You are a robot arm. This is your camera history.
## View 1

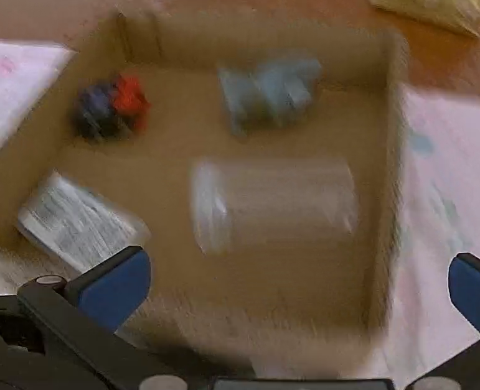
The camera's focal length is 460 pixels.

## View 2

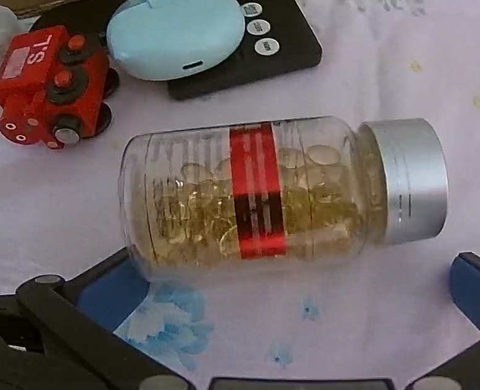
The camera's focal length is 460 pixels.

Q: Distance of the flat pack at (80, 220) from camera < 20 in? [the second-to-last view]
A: yep
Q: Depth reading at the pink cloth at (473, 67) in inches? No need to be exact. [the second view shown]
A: 7 in
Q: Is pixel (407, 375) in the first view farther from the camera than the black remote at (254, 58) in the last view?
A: yep
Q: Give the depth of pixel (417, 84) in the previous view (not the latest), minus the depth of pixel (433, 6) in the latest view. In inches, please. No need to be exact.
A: 7 in
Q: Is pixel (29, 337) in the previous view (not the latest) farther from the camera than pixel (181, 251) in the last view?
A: nope
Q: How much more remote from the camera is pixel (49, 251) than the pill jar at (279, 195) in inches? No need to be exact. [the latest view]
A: 2 in
